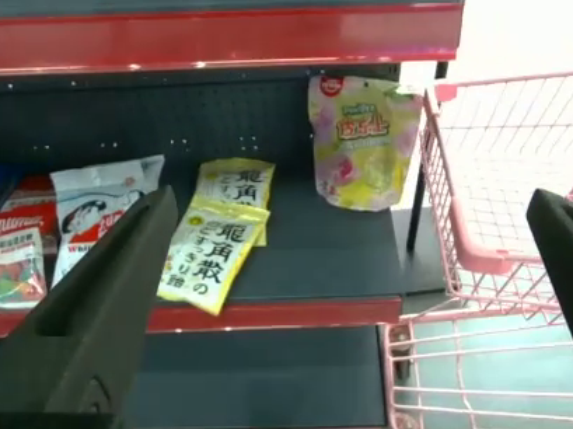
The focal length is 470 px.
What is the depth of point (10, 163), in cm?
83.7
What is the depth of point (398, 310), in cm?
67.5
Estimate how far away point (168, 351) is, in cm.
103.8
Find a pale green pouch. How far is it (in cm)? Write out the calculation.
Pixel: (359, 142)
Endpoints: (365, 77), (365, 210)
Size in the image = 210 - 77 = 133 px
True size ≈ 20.8 cm
Depth = focal length · true size / size in the image = 470 · 20.8 / 133 = 73.5 cm
